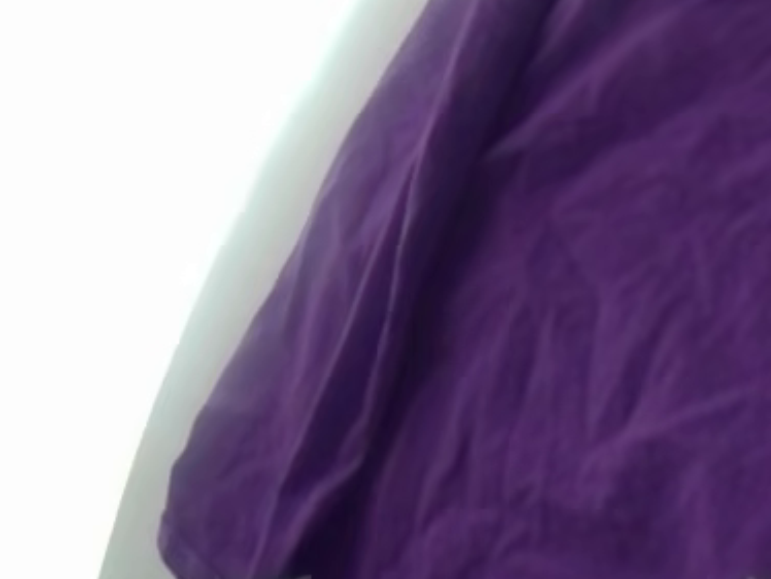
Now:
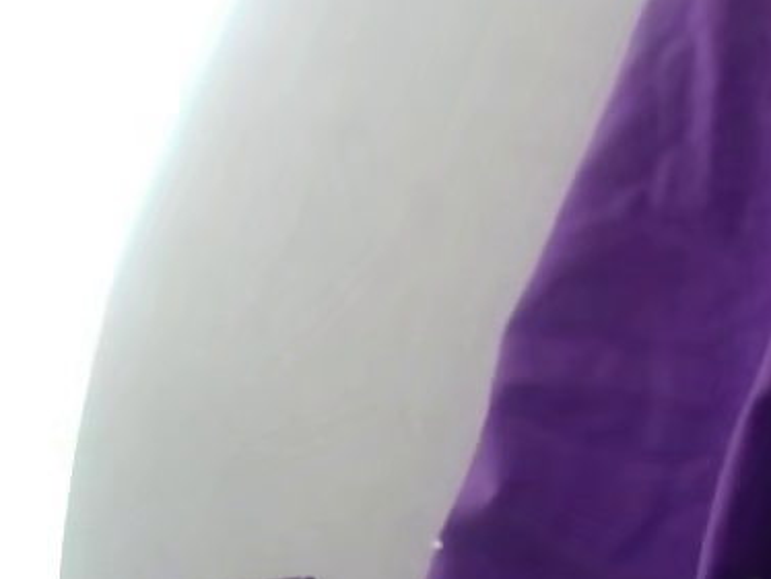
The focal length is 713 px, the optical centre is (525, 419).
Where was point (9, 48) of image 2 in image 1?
[97, 210]
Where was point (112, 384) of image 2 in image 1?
[141, 496]
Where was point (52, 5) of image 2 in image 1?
[133, 177]
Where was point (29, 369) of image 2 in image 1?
[95, 462]
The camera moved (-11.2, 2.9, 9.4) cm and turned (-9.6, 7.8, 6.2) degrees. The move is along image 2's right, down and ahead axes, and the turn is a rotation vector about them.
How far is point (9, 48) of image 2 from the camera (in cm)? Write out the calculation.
Match in image 1: (97, 210)
Lens distortion: too large to triangulate
Depth ≈ 32.0 cm
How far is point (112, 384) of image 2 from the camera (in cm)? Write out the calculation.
Match in image 1: (141, 496)
Lens distortion: too large to triangulate
Depth ≈ 28.9 cm
